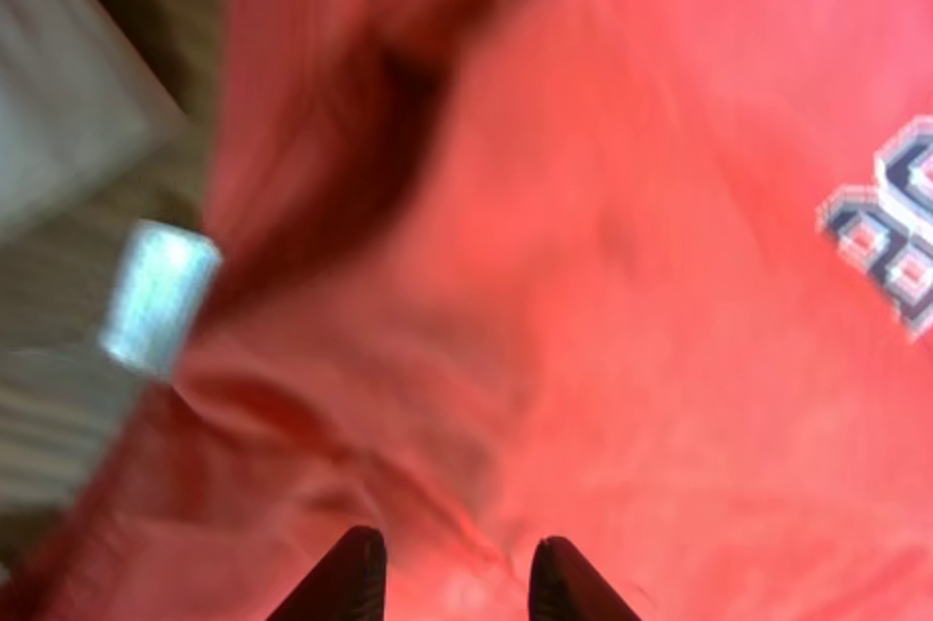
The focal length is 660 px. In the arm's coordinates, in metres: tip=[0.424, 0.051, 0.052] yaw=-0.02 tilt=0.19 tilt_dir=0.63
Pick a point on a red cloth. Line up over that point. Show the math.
Red cloth: at (543, 336)
Where the gripper would land: (423, 393)
Error right in the image ~ 0.028 m
Error up in the image ~ 0.012 m
Image right, in the arm's axes = (cos(yaw), sin(yaw)) = (cos(-0.02), sin(-0.02)) = (1.000, -0.020)
Image up, in the arm's axes = (-sin(yaw), cos(yaw)) = (0.020, 1.000)
Move = error right * image right + error up * image up = 0.028 * (1.000, -0.020) + 0.012 * (0.020, 1.000) = (0.028, 0.011) m
Target = tip + move = (0.424, 0.051) + (0.028, 0.011) = (0.452, 0.062) m
Distance to move = sqrt(0.028**2 + 0.011**2) = 0.030 m
Lined up already (within 0.02 m)? 0.030 >= 0.02, so no
